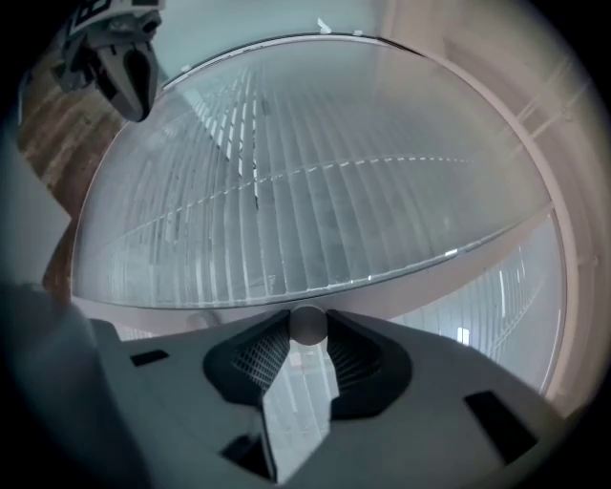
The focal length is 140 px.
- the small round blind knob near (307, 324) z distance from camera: 4.3 in
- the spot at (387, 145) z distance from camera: 7.2 in
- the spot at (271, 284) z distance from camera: 6.0 in
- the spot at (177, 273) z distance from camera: 6.5 in
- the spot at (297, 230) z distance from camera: 6.5 in
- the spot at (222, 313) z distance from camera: 4.9 in
